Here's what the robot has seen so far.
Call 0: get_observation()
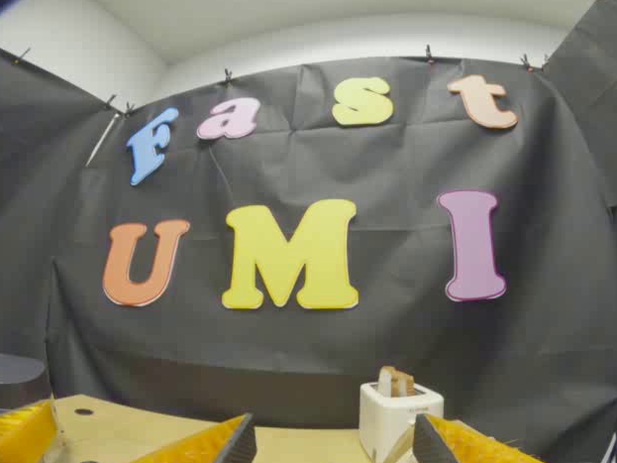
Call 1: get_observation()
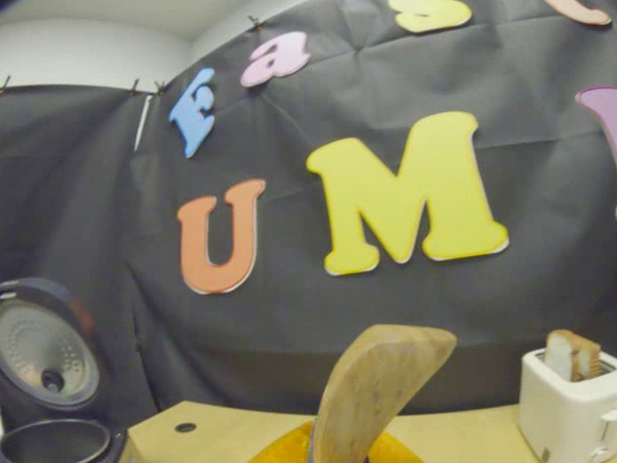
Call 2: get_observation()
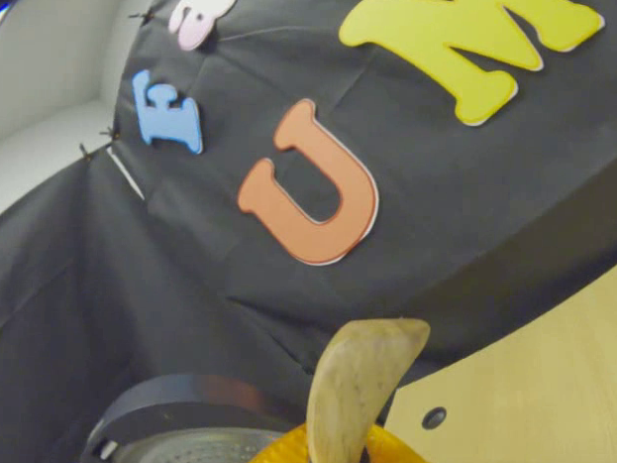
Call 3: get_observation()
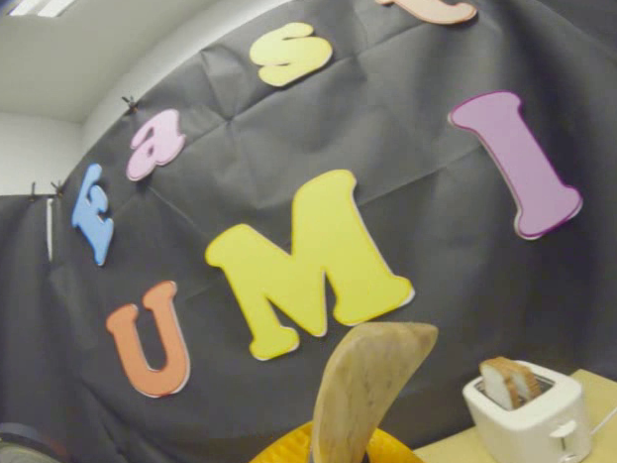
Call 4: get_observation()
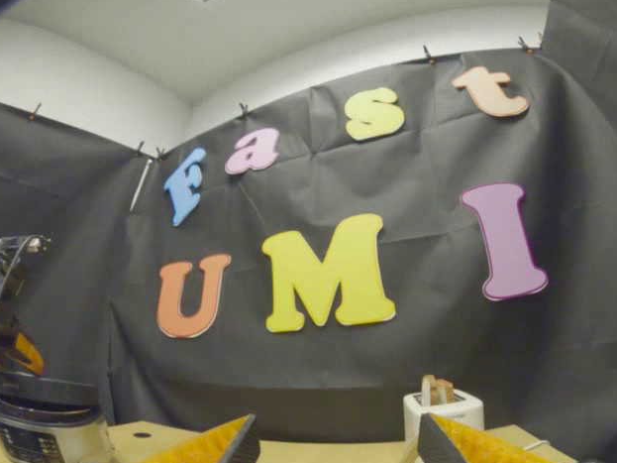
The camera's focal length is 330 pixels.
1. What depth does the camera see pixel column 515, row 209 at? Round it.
around 65 cm
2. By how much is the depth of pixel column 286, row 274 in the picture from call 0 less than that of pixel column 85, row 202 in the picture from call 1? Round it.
13 cm
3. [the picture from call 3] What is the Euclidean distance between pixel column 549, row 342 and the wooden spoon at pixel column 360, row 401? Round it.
around 55 cm
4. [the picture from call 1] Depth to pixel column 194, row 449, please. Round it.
around 48 cm
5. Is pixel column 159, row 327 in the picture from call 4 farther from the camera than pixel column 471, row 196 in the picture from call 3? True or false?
true
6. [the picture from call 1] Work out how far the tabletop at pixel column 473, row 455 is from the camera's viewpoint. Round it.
around 33 cm
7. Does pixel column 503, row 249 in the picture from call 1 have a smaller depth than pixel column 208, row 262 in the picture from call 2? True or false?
true
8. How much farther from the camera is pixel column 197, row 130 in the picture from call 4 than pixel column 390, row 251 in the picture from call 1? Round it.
158 cm
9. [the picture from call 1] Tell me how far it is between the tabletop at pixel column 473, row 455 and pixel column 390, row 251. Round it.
around 43 cm
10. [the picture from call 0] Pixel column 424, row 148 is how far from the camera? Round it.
around 85 cm
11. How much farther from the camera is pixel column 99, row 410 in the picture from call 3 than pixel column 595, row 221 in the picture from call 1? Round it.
38 cm
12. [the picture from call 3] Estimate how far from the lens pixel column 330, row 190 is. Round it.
around 60 cm
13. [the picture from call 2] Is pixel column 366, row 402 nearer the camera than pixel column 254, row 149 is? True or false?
true
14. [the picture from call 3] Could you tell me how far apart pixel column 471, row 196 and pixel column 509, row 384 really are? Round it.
around 34 cm
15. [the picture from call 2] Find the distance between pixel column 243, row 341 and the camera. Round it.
around 84 cm
